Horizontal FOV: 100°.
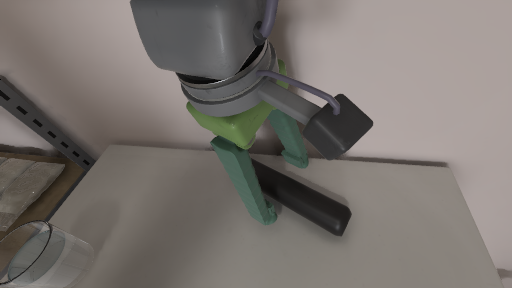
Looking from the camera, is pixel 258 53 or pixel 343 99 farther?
pixel 258 53

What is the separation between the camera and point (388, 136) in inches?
14.29

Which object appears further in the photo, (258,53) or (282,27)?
(282,27)

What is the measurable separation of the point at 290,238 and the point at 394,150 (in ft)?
0.790

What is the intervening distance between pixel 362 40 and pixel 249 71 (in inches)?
7.99

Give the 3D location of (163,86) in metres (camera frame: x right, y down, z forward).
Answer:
(-0.159, -0.099, 0.373)

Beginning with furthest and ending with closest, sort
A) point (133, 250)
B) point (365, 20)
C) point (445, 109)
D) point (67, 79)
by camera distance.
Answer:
point (67, 79) > point (133, 250) > point (445, 109) > point (365, 20)

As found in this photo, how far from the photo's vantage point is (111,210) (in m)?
0.410

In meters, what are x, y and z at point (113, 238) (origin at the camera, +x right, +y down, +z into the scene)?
(-0.245, 0.163, 0.373)

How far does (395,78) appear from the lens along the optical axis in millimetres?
285

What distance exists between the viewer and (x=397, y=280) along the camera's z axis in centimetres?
28.2

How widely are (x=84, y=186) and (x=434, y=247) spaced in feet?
2.072

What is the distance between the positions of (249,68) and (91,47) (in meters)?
0.351

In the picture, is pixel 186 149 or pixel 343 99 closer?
pixel 343 99

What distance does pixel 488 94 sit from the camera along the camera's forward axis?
0.911 feet

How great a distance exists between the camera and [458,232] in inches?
12.14

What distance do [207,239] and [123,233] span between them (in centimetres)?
15.4

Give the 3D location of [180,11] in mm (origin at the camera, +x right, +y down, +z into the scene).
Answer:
(-34, -60, 98)

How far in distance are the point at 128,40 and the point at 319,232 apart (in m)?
0.405

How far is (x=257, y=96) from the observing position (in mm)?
136

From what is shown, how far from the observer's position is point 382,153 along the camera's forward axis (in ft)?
1.301

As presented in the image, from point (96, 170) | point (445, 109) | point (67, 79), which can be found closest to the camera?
point (445, 109)

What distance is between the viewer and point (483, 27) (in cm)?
22.6
